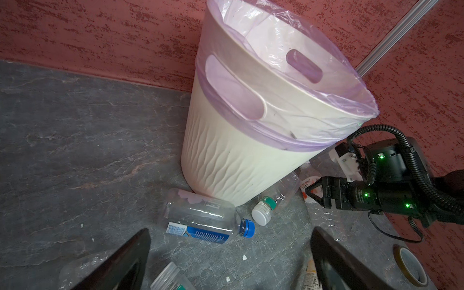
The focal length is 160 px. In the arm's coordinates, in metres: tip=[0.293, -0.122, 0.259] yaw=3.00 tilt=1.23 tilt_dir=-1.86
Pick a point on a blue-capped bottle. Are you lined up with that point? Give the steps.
Blue-capped bottle: at (203, 218)
Going straight down, the gripper lands at: (175, 277)
Gap right in the image ≈ 0.030 m
Gap up in the image ≈ 0.075 m
Image right, in the arm's axes = (cos(yaw), sin(yaw)) = (cos(3.00), sin(3.00)) = (-0.990, 0.141)
Image up, in the arm's axes = (-sin(yaw), cos(yaw)) = (-0.141, -0.990)
Move = gap right * image right + gap up * image up = 0.030 * (-0.990, 0.141) + 0.075 * (-0.141, -0.990) = (-0.040, -0.070) m
Goal = tip + move = (0.293, -0.122) + (-0.040, -0.070) = (0.253, -0.192) m
Distance to move = sqrt((-0.040)^2 + (-0.070)^2) = 0.081 m
Lined up (within 0.02 m)? 0.081 >= 0.02, so no
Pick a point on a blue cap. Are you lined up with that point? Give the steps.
Blue cap: at (249, 233)
Going straight down, the gripper lands at: (175, 277)
Gap right in the image ≈ 0.126 m
Gap up in the image ≈ 0.065 m
Image right, in the arm's axes = (cos(yaw), sin(yaw)) = (cos(3.00), sin(3.00)) = (-0.990, 0.141)
Image up, in the arm's axes = (-sin(yaw), cos(yaw)) = (-0.141, -0.990)
Move = gap right * image right + gap up * image up = 0.126 * (-0.990, 0.141) + 0.065 * (-0.141, -0.990) = (-0.134, -0.047) m
Goal = tip + move = (0.293, -0.122) + (-0.134, -0.047) = (0.159, -0.169) m
Distance to move = sqrt((-0.134)^2 + (-0.047)^2) = 0.142 m
Lined up (within 0.02 m)? 0.142 >= 0.02, so no
